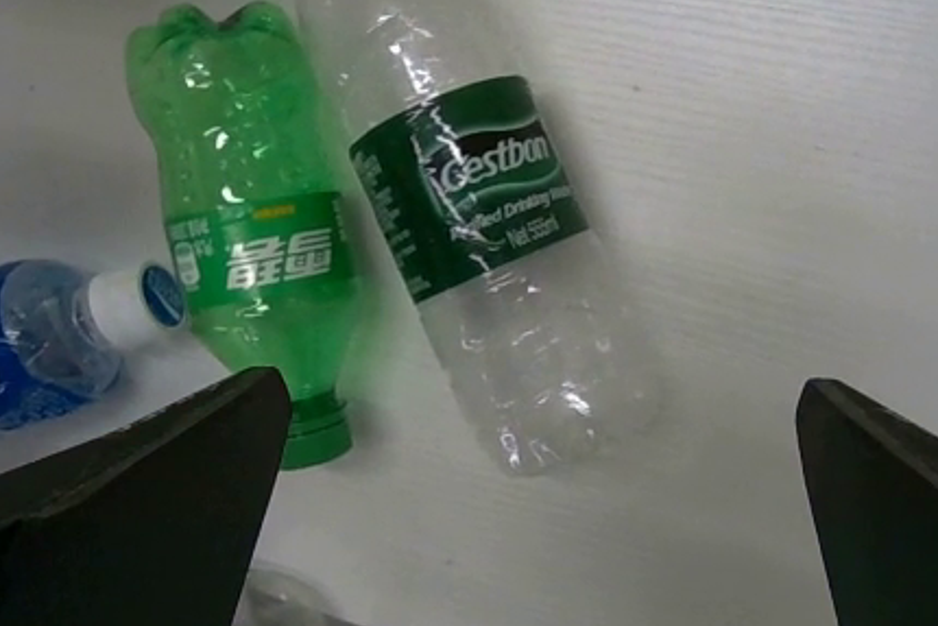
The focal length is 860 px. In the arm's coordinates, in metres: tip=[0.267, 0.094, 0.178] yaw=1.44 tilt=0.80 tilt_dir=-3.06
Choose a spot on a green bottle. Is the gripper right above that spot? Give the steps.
Green bottle: at (223, 92)
Going straight down, the gripper lands at: (656, 297)
Gap right in the image ≈ -0.137 m
Gap up in the image ≈ 0.069 m
Image right, in the arm's axes = (cos(yaw), sin(yaw)) = (cos(1.44), sin(1.44)) = (0.130, 0.991)
Image up, in the arm's axes = (-sin(yaw), cos(yaw)) = (-0.991, 0.130)
Move = gap right × image right + gap up × image up = -0.137 × (0.130, 0.991) + 0.069 × (-0.991, 0.130) = (-0.086, -0.127) m
Goal = tip + move = (0.267, 0.094) + (-0.086, -0.127) = (0.181, -0.033) m
Length of the move = √((-0.086)² + (-0.127)²) = 0.153 m
Lined up (within 0.02 m)? 0.153 ≥ 0.02, so no
